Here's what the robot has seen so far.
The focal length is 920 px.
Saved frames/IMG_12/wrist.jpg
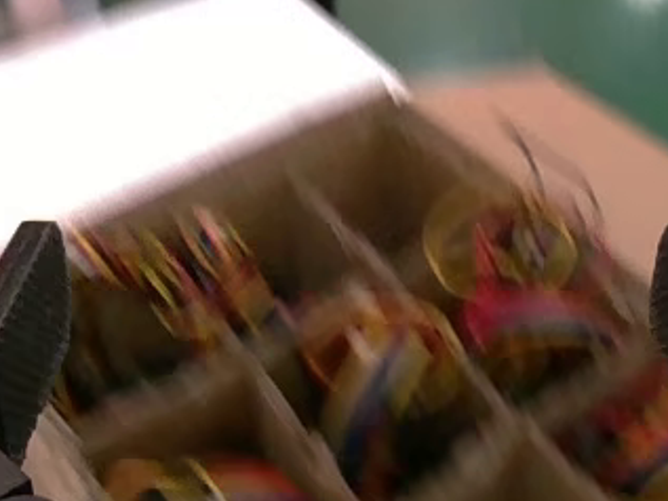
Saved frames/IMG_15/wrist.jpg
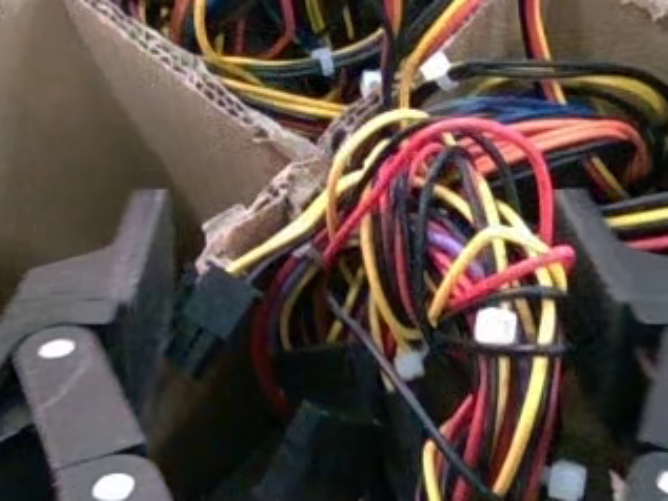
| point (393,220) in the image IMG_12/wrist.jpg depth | 52.9 cm |
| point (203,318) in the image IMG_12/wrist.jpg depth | 40.2 cm |
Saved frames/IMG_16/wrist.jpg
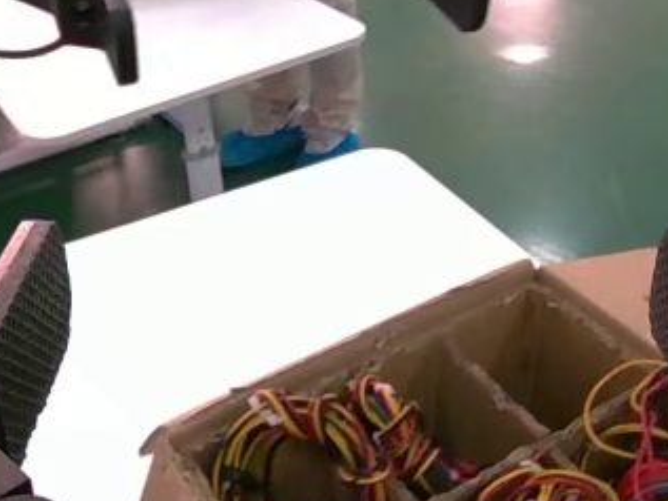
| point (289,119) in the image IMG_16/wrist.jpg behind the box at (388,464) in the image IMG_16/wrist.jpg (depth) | 169.7 cm |
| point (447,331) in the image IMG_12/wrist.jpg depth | 39.5 cm |
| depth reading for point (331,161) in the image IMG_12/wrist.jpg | 49.7 cm |
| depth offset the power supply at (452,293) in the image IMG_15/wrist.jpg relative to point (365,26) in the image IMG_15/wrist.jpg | -4.7 cm |
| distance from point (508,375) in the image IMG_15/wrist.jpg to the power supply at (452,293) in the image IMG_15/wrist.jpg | 1.7 cm |
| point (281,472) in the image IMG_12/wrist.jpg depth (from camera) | 40.1 cm |
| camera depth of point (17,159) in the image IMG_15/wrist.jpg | 22.9 cm |
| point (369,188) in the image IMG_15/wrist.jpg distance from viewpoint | 16.4 cm |
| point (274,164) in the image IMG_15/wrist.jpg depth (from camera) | 18.8 cm |
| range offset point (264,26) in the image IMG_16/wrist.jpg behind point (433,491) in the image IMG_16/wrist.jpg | 99.7 cm |
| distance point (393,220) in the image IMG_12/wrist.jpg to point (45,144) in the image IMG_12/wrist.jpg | 45.0 cm |
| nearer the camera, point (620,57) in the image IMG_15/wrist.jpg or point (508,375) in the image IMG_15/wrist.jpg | Point (508,375) in the image IMG_15/wrist.jpg |
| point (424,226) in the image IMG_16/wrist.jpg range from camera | 102.6 cm |
